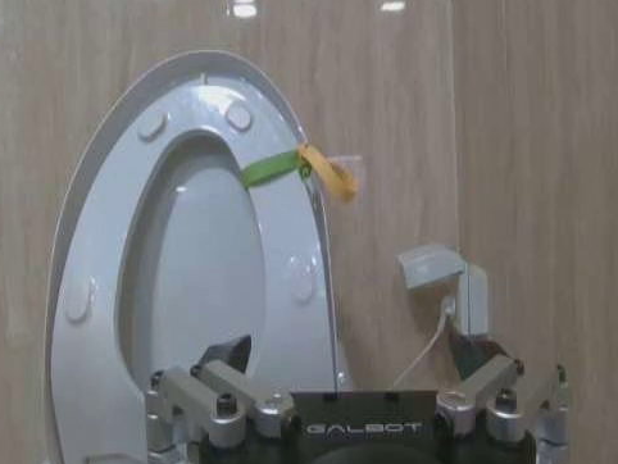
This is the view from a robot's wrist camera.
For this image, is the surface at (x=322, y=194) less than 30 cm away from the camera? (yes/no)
no
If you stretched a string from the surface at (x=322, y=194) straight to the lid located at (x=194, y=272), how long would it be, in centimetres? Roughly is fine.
Best guess: 21 cm.
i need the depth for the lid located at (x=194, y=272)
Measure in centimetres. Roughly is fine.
64 cm from the camera.
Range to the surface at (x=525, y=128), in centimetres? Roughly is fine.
The depth is 60 cm.
